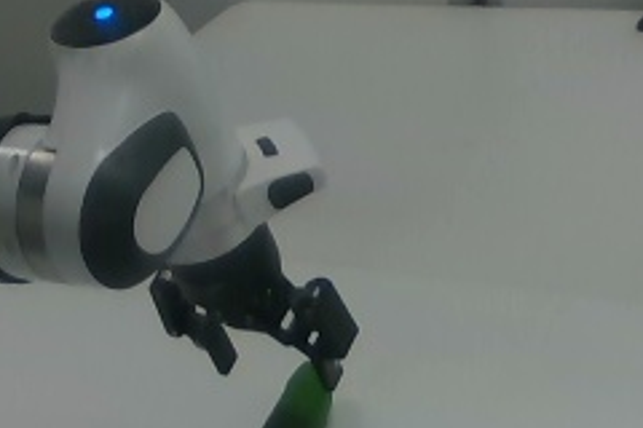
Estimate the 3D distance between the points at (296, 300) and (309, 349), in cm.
4.4
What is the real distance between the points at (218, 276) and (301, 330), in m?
0.091
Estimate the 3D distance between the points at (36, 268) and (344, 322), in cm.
26.1
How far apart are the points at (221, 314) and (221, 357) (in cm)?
8.1
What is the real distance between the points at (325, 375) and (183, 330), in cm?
11.5
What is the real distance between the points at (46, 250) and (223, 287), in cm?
17.8
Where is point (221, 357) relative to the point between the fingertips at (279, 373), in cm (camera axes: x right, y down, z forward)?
-4.5, -1.2, 0.4
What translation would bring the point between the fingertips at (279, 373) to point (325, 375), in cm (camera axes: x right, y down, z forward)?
3.5, 0.1, -4.2
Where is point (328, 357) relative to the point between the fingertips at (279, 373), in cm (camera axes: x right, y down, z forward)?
3.7, -1.2, -5.6
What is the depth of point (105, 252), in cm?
94.5
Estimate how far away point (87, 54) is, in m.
0.954
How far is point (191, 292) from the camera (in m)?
1.117
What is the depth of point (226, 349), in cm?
123.6
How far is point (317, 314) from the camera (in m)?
1.122
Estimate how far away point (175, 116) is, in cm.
98.8
